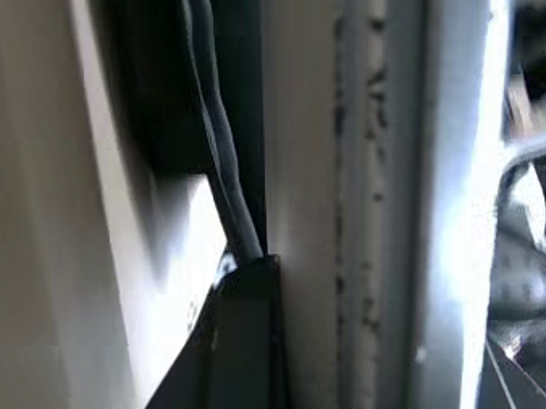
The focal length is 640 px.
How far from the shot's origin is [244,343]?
69 mm

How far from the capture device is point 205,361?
6.8 centimetres

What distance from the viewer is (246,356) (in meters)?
0.068

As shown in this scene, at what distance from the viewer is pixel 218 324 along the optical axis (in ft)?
0.232

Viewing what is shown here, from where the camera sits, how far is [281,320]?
71mm
